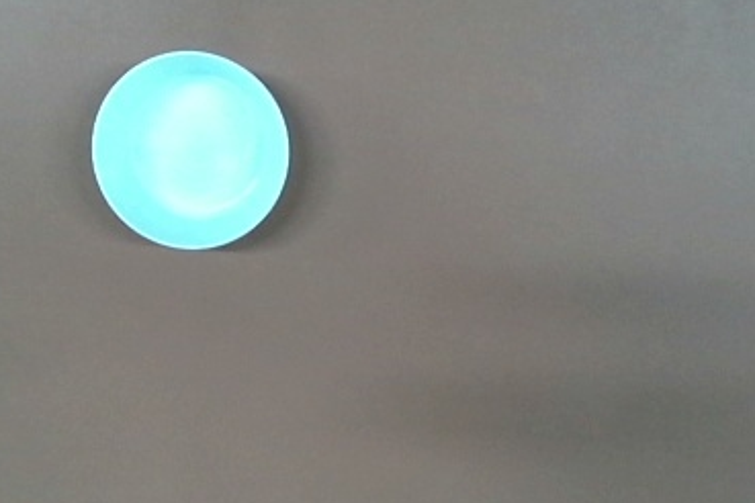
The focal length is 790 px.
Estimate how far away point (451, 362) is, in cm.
54.4
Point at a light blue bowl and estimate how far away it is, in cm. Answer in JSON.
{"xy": [193, 150], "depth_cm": 51.7}
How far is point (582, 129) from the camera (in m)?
0.509
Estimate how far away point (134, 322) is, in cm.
54.9
